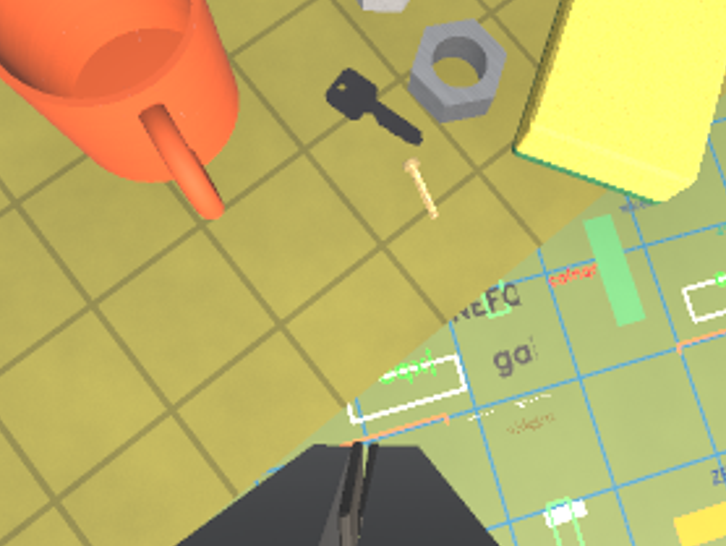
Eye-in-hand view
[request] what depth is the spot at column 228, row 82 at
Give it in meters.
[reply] 0.294
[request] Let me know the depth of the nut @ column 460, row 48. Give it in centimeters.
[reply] 31.6
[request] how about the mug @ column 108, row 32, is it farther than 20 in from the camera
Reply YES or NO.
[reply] NO
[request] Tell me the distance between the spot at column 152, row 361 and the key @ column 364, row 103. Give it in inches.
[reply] 5.8
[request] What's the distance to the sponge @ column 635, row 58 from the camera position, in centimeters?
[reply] 28.8
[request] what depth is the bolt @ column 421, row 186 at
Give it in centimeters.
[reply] 31.0
